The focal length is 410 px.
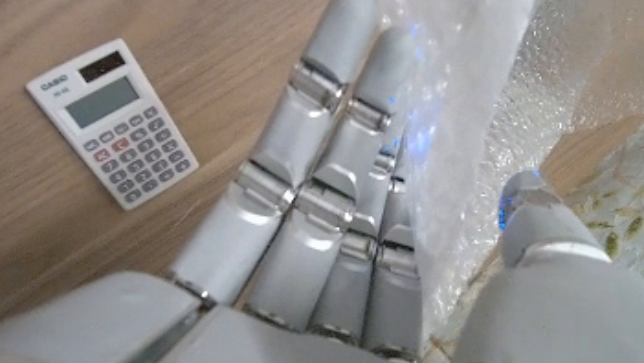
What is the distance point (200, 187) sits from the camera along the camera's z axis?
0.315 m

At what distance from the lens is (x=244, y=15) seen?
0.291 metres

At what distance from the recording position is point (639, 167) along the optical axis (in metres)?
0.537

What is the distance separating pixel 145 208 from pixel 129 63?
9.0cm

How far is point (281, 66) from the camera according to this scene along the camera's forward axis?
0.314 m

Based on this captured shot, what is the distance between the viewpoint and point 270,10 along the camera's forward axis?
0.974 feet

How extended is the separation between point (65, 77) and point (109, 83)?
2.1 cm

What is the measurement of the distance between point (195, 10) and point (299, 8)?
71mm

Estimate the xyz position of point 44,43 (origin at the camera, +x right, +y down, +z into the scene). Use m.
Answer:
(-0.146, -0.066, 0.244)

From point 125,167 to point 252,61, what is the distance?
0.107 m

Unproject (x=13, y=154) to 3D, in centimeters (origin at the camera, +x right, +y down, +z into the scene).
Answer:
(-17.3, -1.2, 25.3)

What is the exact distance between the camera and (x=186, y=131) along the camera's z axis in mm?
297

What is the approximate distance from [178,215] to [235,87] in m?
0.097

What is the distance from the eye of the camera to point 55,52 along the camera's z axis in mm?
248

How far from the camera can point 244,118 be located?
1.031ft

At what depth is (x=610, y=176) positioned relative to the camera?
0.553m

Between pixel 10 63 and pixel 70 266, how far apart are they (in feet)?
0.393

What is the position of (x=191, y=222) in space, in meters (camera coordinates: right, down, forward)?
(-0.098, 0.031, 0.321)
